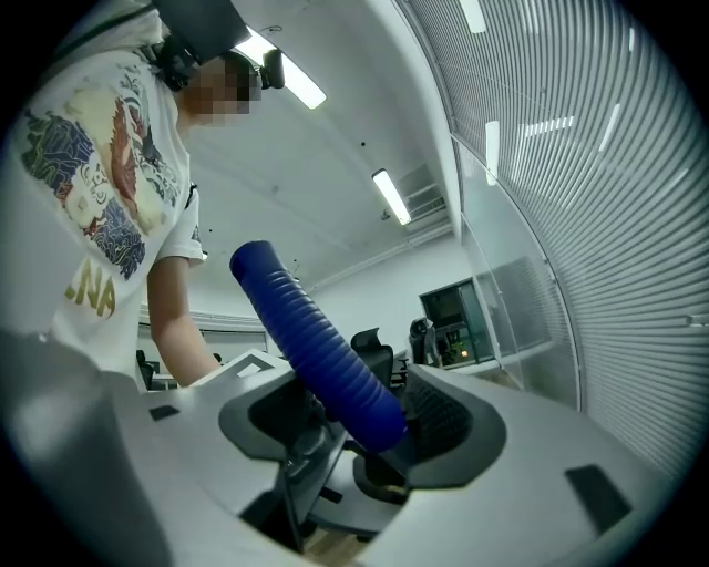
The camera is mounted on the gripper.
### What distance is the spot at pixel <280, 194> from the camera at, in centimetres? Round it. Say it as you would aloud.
Two hundred fifty-four centimetres

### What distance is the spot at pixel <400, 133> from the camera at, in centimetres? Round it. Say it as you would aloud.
Two hundred three centimetres

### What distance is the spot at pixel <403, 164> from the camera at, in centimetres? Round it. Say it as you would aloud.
Two hundred fifty-five centimetres

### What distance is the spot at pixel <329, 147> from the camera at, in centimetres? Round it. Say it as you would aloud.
Two hundred three centimetres

